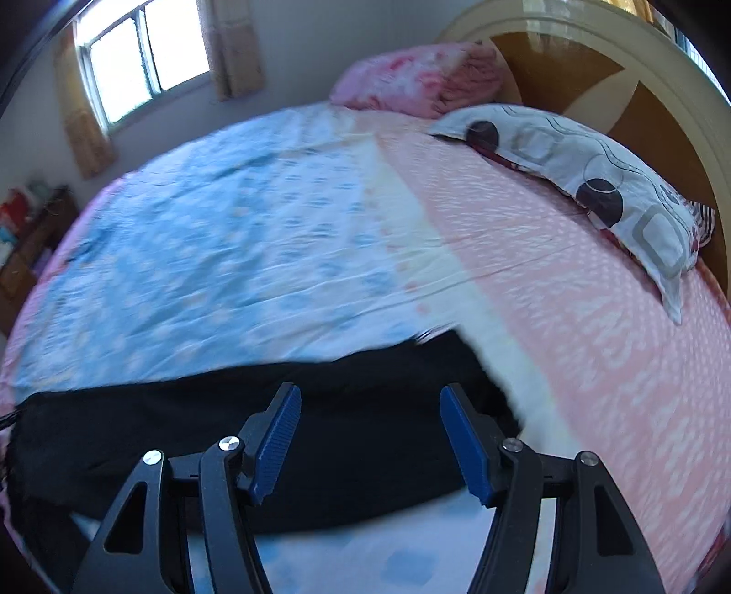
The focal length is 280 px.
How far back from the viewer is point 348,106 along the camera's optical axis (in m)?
0.785

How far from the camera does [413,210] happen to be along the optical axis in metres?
0.359

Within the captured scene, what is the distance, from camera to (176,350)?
0.256 m

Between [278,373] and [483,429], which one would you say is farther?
[278,373]

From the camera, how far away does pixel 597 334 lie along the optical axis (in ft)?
0.681

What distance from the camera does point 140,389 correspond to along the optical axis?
22.8 cm

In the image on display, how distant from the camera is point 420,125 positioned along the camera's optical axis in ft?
1.884

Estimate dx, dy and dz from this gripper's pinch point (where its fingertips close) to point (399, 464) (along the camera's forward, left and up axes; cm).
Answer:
(4.0, -1.9, -6.4)

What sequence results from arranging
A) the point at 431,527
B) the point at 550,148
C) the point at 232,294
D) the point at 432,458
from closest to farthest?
the point at 431,527, the point at 432,458, the point at 232,294, the point at 550,148

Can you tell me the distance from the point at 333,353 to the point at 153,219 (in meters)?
0.555

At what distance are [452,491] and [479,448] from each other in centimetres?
10.8

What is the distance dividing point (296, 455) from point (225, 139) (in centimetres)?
105.8

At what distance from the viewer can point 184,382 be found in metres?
0.232

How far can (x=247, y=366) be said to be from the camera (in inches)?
9.42

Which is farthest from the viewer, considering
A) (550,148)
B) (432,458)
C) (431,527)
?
(550,148)

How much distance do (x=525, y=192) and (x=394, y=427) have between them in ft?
1.341

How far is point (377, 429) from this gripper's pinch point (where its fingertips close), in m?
0.076

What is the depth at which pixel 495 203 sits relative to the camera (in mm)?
357

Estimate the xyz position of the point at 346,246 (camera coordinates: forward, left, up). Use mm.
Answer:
(327, 26, 81)

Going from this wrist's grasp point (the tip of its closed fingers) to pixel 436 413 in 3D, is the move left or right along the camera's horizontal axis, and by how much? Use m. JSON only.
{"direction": "right", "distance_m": 0.047}

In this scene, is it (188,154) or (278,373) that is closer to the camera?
(278,373)

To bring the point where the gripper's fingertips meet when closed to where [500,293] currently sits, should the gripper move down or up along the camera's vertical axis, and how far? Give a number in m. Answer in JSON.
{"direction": "up", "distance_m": 0.058}

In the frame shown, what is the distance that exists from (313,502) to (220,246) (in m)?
0.346

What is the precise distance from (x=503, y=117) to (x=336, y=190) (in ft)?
1.171

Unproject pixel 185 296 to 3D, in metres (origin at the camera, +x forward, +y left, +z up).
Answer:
(0.301, 0.232, 0.023)

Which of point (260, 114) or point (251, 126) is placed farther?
point (260, 114)

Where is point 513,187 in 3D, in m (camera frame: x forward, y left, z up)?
(0.381, -0.236, 0.208)
